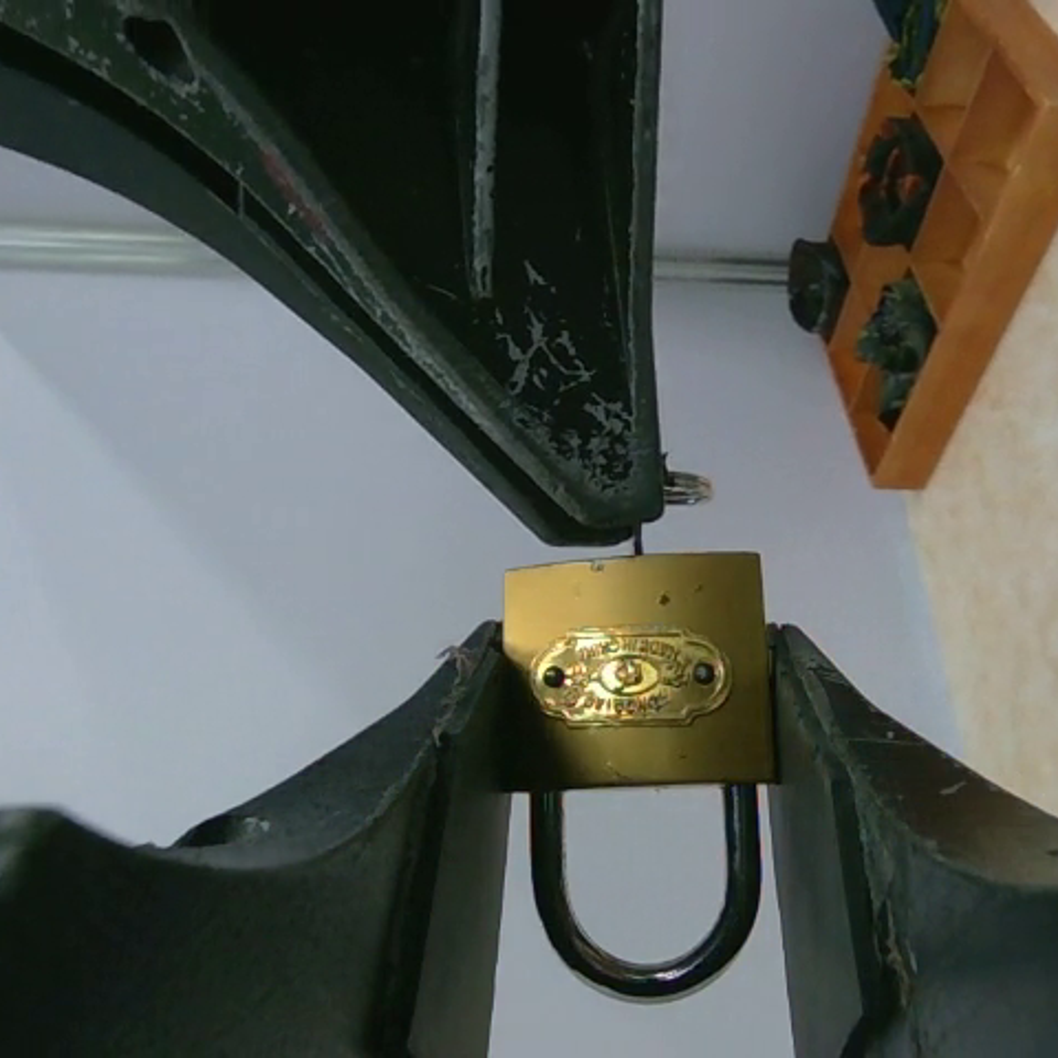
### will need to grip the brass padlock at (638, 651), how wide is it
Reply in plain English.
The span of the brass padlock at (638, 651) from edge to edge is 3.3 centimeters.

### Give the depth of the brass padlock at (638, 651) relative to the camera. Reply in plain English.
The distance from the camera to the brass padlock at (638, 651) is 12.6 centimeters.

